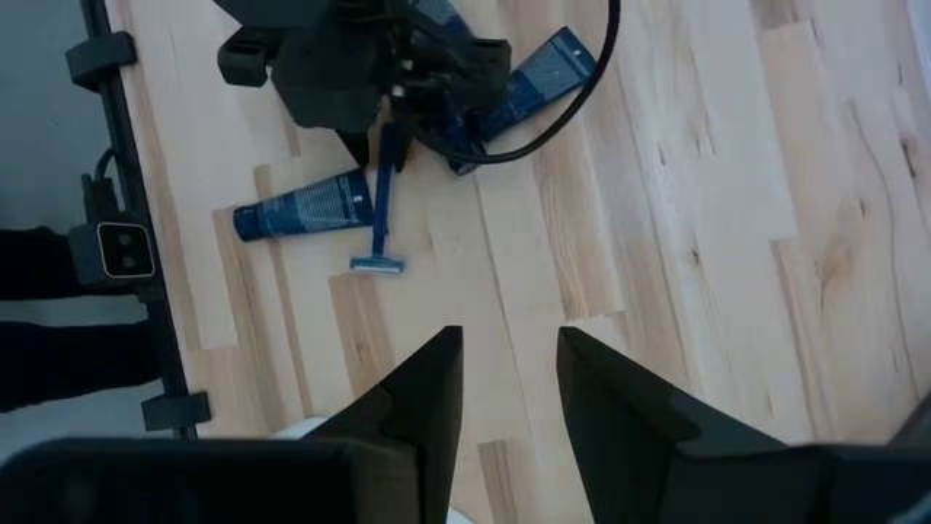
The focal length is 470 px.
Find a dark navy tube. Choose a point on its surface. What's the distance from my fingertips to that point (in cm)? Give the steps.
Where the fingertips would meet: pixel (511, 346), depth: about 10.9 cm
Dark navy tube: pixel (328, 205), depth: about 36.5 cm
Ahead = object depth - fingertip depth = 36.5 - 10.9 = 25.6 cm
Right of the fingertips: about -11.7 cm
Down from the fingertips: about -6.5 cm
Distance = sqrt(ahead^2 + right^2 + down^2) = sqrt(25.6^2 + (-11.7)^2 + (-6.5)^2) = 28.9 cm
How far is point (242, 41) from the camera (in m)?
0.282
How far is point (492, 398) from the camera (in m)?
0.365
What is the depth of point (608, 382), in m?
0.075
